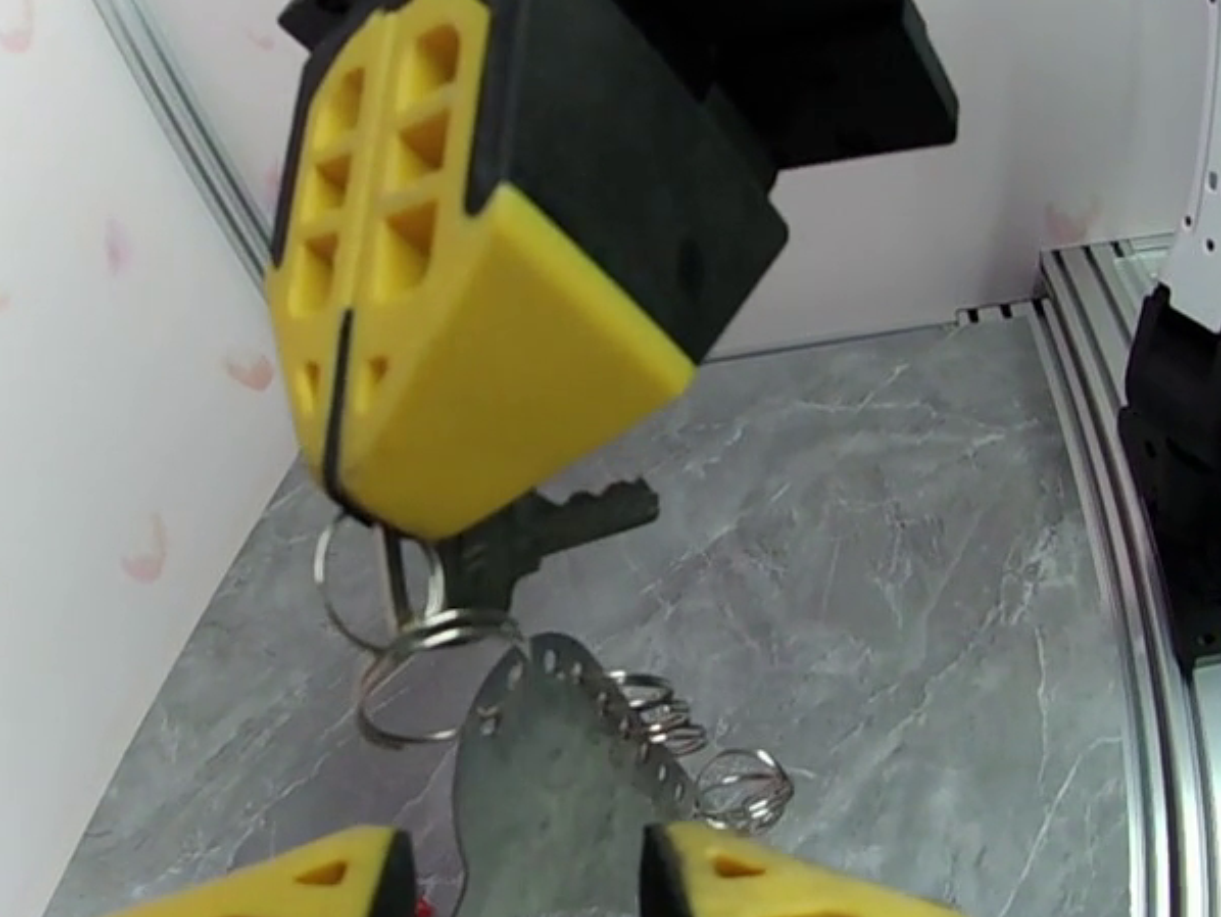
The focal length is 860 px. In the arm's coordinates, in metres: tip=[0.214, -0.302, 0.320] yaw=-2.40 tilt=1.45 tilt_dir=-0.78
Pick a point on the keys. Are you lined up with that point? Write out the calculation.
Keys: at (554, 523)
Going straight down, the gripper lands: below the image
Offset right in the image ≈ 0.007 m
Offset up in the image ≈ 0.040 m
Image right, in the arm's axes = (cos(yaw), sin(yaw)) = (cos(-2.40), sin(-2.40)) = (-0.737, -0.675)
Image up, in the arm's axes = (-sin(yaw), cos(yaw)) = (0.675, -0.737)
Move = offset right · image right + offset up · image up = 0.007 · (-0.737, -0.675) + 0.040 · (0.675, -0.737) = (0.022, -0.034) m
Target = tip + move = (0.214, -0.302) + (0.022, -0.034) = (0.236, -0.336) m
Length of the move = √(0.022² + (-0.034)²) = 0.040 m
Lined up (within 0.02 m)? 0.040 ≥ 0.02, so no
